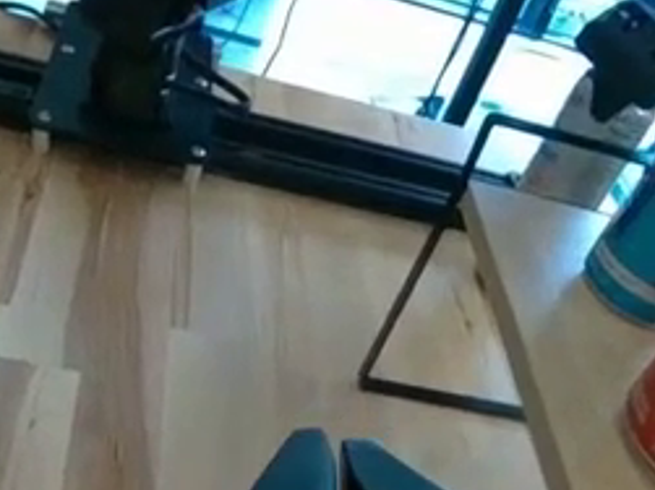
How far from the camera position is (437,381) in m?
0.53

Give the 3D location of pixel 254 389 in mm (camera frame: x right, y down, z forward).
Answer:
(-41, 81, 466)

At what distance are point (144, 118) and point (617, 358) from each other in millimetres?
379

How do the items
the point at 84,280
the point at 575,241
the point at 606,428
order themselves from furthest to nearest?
the point at 84,280 → the point at 575,241 → the point at 606,428

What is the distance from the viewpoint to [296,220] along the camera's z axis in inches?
24.29

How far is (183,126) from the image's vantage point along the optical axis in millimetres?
610

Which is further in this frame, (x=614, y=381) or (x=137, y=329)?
(x=137, y=329)

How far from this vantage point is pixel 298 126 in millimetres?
687

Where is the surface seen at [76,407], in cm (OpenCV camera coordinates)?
(-12.6, 8.2, 41.3)

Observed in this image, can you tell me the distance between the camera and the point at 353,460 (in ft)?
0.30

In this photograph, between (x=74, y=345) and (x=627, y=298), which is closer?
(x=627, y=298)

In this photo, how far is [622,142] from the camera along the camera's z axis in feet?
1.59

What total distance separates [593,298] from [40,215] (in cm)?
33.6

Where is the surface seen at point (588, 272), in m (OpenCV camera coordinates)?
(0.112, 0.013, 0.373)

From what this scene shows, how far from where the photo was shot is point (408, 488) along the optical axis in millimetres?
85

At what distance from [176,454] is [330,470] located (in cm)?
33.8

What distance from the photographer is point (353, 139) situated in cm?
70.1

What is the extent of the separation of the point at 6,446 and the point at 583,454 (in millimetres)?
256

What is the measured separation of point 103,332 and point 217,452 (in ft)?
0.32

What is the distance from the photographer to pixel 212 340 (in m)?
0.49

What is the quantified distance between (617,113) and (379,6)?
3209 millimetres

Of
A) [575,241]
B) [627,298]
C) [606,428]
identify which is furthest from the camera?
[575,241]

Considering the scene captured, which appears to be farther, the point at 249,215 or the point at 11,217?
the point at 249,215
